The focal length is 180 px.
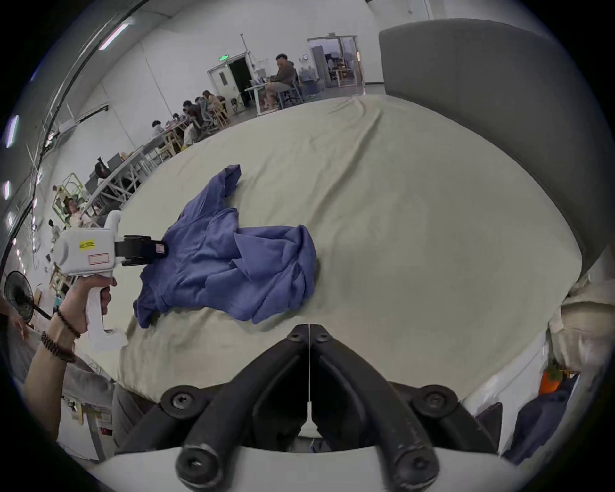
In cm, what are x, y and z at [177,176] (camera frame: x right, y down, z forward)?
(-61.0, -32.7, 67.2)

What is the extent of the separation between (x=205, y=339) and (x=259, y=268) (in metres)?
0.130

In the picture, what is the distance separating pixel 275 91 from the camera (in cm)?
284.5

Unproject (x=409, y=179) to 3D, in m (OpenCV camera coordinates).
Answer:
(0.199, -0.130, 0.304)

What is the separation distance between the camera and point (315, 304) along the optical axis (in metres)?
0.207

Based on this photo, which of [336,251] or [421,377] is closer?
[421,377]

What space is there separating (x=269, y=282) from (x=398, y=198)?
0.810 feet

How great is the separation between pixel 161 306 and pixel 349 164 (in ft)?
1.519

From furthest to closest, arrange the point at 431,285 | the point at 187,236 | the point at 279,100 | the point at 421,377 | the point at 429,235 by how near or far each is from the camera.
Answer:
1. the point at 279,100
2. the point at 187,236
3. the point at 429,235
4. the point at 431,285
5. the point at 421,377

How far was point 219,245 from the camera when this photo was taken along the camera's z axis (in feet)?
0.838

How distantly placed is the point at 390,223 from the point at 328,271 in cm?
12.0

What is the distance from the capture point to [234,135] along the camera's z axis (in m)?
0.820

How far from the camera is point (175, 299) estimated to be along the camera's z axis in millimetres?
228

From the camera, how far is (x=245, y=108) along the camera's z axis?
16.236 feet

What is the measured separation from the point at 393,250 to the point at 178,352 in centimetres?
34.1

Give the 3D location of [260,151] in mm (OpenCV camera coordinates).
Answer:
(-155, -309, 534)

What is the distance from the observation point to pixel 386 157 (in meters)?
0.364

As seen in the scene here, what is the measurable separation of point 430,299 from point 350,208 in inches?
7.23

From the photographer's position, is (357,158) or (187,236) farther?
(357,158)

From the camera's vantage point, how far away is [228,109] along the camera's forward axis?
477.4 centimetres

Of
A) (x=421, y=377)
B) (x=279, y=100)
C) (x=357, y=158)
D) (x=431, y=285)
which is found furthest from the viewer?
(x=279, y=100)

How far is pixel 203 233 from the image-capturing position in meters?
0.292

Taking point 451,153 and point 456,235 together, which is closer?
point 456,235
